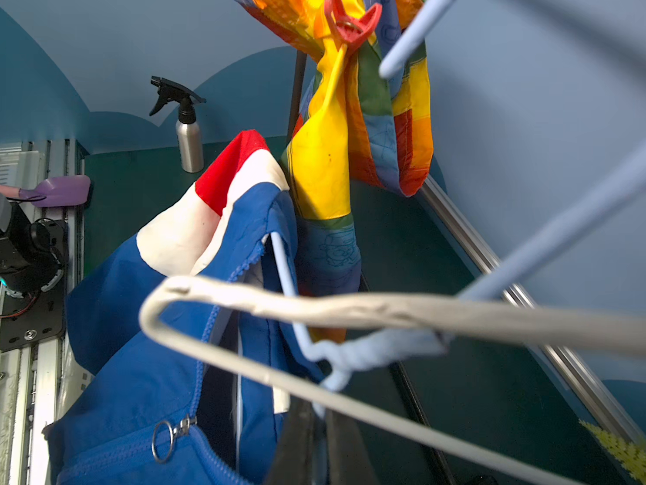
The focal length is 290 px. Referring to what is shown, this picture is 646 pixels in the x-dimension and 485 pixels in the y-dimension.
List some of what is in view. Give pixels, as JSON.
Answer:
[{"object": "wire hanger", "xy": [346, 360]}]

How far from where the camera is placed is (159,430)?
0.619 feet

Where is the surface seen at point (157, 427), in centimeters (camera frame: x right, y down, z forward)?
(-10.4, 10.8, 18.3)

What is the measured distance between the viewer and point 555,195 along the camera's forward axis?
51.9 centimetres

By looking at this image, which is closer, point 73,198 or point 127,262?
point 127,262

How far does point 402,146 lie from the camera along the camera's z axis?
33.0cm

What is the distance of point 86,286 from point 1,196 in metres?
0.17

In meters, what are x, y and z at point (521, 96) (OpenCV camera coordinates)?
(0.353, -0.242, 0.528)

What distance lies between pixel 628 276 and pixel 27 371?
0.87 m

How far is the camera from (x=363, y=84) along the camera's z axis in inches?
7.78

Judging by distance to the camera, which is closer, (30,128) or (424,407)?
(424,407)

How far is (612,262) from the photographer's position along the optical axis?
0.47m

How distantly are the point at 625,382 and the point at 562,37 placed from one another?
514 millimetres

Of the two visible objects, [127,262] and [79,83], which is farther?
[79,83]

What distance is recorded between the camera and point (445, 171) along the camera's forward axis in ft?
2.32

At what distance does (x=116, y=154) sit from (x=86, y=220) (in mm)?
176

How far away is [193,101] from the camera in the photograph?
1.796 ft

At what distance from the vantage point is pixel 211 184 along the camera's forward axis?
269 millimetres
